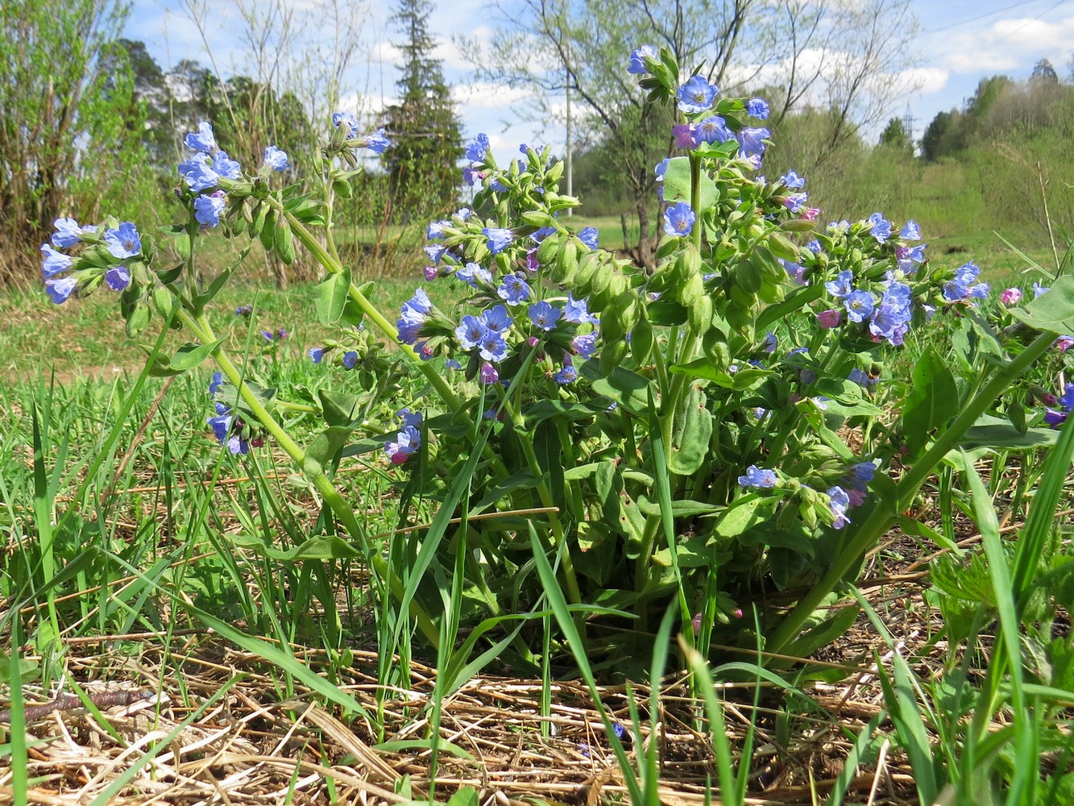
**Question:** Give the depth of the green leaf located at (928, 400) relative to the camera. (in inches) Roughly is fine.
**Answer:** roughly 22 inches

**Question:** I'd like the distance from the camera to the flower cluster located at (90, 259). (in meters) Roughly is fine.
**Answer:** roughly 0.56 meters

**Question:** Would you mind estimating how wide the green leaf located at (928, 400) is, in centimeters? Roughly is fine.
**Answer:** roughly 3 centimeters

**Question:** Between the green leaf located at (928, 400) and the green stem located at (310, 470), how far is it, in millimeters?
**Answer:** roughly 352 millimeters

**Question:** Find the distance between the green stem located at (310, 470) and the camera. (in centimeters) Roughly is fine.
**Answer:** roughly 56 centimeters

